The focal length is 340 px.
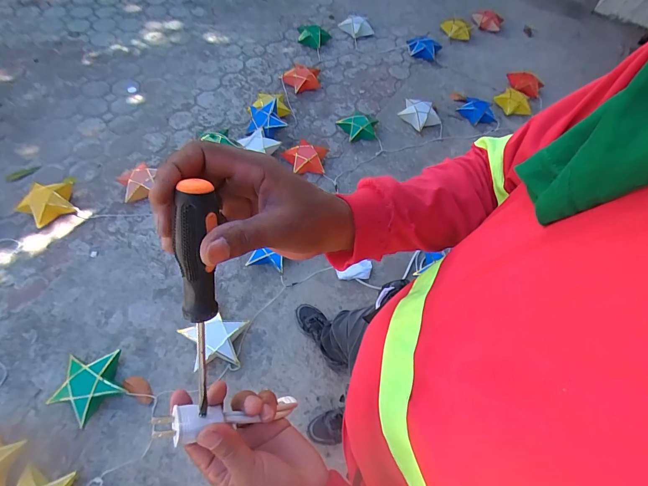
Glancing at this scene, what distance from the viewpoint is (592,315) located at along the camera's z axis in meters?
0.169

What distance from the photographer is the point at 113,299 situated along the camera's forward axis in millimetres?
1441

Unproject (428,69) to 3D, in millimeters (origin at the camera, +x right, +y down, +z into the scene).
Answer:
(767, -1276, 2465)

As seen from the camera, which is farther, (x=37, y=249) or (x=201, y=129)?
(x=201, y=129)

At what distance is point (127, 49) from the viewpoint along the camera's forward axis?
2237 millimetres

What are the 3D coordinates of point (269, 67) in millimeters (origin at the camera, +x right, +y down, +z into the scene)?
(-372, -1207, 2298)

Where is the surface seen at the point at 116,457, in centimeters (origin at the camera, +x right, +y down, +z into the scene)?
(-72.1, 74.6, 116.4)

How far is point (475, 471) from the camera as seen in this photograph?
0.189m

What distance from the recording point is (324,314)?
1.442 metres

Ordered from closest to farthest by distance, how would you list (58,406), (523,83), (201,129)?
(58,406)
(201,129)
(523,83)

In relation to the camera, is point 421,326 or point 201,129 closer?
point 421,326

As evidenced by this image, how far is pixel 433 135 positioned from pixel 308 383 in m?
1.650

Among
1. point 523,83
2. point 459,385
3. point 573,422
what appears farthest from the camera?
point 523,83

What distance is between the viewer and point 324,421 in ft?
4.419

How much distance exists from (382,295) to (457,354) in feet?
1.278

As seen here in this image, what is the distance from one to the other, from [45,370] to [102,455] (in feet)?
1.391

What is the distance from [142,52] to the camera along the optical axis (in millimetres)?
2234

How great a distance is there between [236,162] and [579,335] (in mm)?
219

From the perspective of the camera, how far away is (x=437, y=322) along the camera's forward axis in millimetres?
267

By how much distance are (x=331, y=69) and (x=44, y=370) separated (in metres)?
2.343

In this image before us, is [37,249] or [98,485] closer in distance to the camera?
[98,485]

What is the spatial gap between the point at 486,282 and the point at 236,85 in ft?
7.591

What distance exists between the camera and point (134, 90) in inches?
80.48
